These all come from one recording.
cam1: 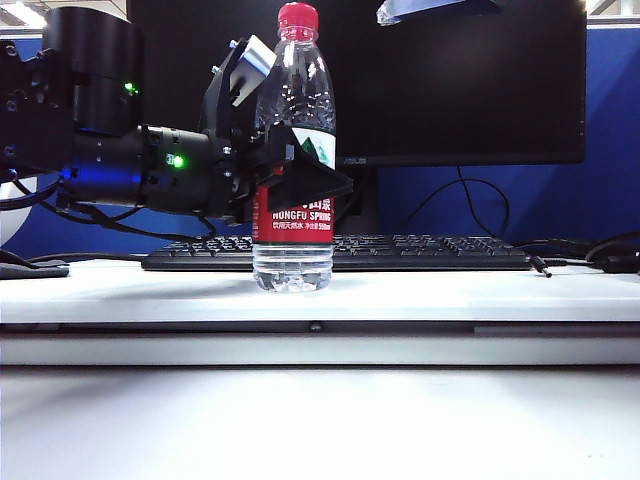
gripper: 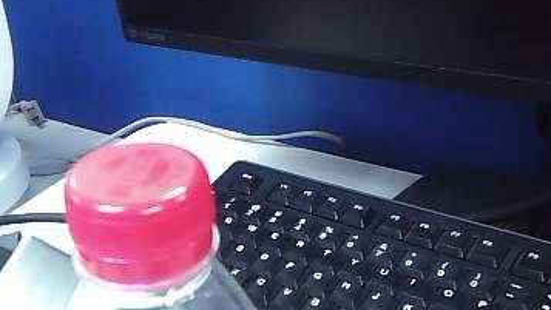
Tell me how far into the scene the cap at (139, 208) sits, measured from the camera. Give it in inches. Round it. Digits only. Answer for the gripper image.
6
